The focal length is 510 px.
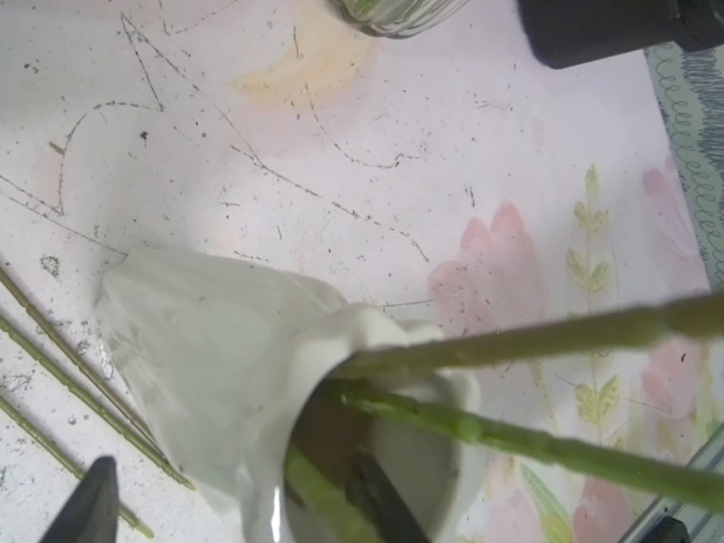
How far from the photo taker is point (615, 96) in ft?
1.576

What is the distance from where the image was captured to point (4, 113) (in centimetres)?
19.7

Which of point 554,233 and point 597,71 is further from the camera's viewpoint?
point 597,71

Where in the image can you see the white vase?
[207,352]

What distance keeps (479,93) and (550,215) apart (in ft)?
0.345

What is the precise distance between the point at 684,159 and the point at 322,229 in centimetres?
45.2

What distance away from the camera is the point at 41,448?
8.55 inches

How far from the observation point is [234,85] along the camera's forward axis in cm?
26.8

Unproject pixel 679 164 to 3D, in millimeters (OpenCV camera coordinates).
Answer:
(308, -107, 603)

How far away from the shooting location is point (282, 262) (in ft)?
0.954

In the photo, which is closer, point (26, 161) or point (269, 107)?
point (26, 161)

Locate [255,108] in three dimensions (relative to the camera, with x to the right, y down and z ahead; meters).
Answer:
(-0.060, -0.087, 0.277)

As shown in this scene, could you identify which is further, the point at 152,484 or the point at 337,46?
the point at 337,46

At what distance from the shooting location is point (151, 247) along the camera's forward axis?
24.3 centimetres

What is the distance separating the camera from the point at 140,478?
9.73 inches

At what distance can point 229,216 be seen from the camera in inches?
10.60

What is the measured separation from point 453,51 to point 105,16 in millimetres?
240

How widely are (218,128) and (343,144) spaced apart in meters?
0.083
